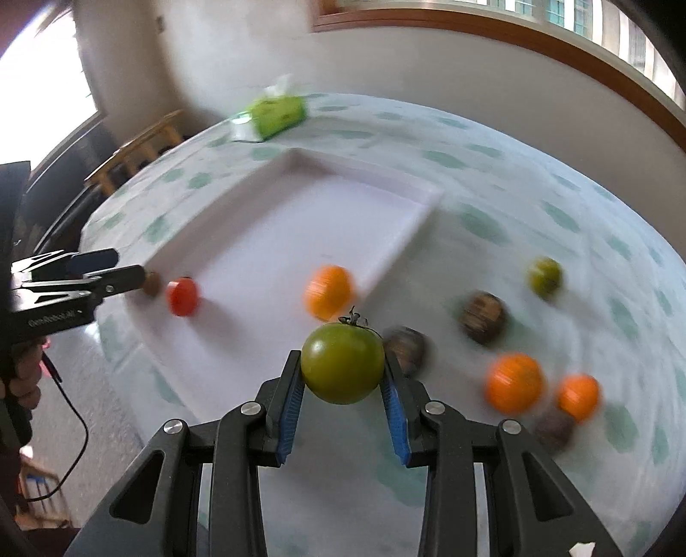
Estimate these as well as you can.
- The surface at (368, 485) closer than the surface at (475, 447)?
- nope
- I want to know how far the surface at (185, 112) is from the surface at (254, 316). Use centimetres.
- around 269.0 cm
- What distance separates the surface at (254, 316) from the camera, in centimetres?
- around 20.7 cm
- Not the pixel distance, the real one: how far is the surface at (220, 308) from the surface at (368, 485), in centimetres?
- around 18.2 cm
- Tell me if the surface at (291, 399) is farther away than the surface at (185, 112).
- nope
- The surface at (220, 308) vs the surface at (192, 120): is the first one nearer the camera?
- yep
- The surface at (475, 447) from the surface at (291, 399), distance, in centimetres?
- around 6.3 cm
